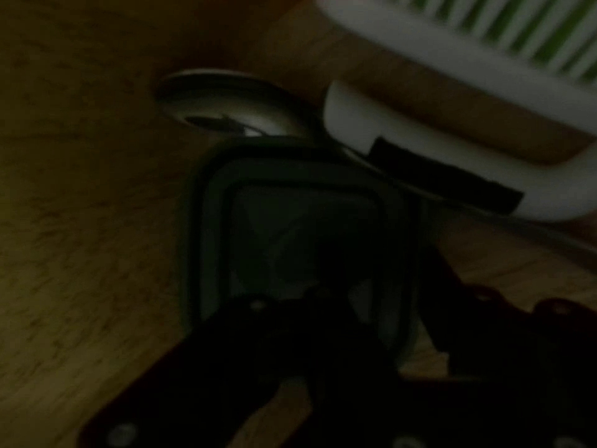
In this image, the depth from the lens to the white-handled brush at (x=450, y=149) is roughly 14.7 centimetres.
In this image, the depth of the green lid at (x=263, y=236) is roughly 16.5 centimetres.
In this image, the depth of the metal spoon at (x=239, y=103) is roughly 15.3 centimetres.
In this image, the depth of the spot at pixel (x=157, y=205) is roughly 16.8 centimetres.
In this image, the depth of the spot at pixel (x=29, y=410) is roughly 13.6 centimetres.
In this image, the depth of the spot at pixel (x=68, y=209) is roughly 14.1 centimetres.
